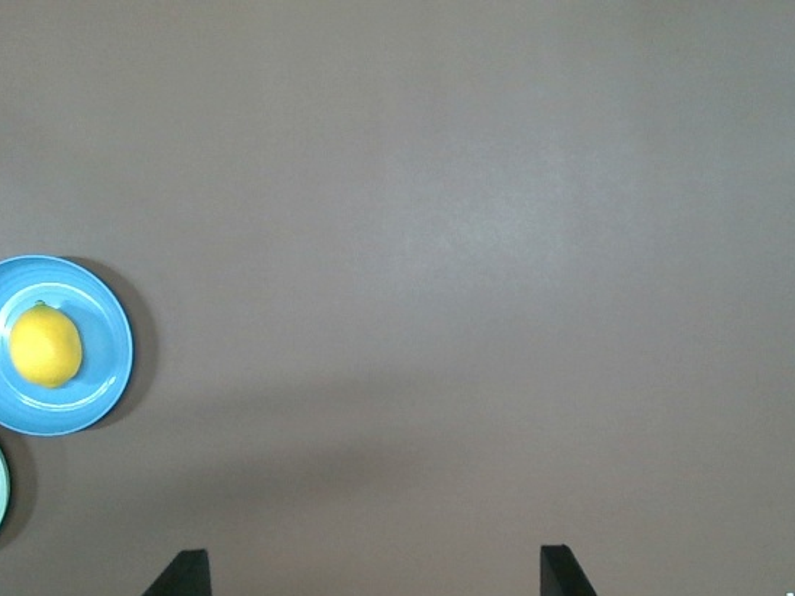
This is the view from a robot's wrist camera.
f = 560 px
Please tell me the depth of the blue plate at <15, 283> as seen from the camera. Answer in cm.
about 60.5 cm
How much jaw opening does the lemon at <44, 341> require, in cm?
about 7.8 cm
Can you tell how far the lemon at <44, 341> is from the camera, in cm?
about 56.9 cm
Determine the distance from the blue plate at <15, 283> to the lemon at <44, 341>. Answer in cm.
about 9.3 cm
